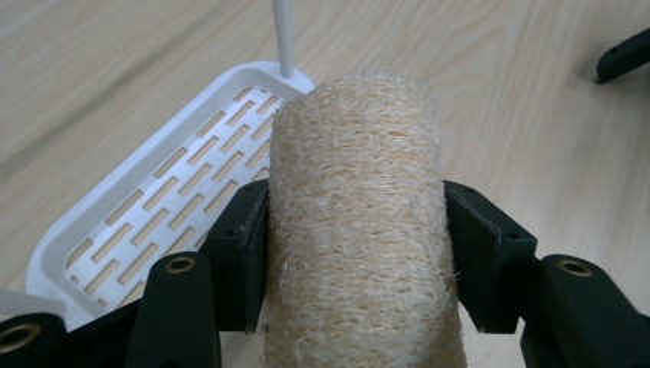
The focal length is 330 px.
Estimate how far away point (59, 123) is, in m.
0.19
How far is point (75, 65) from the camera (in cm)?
21.1
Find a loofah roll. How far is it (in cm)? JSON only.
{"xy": [362, 302], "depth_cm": 5.6}
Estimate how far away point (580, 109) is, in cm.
21.1
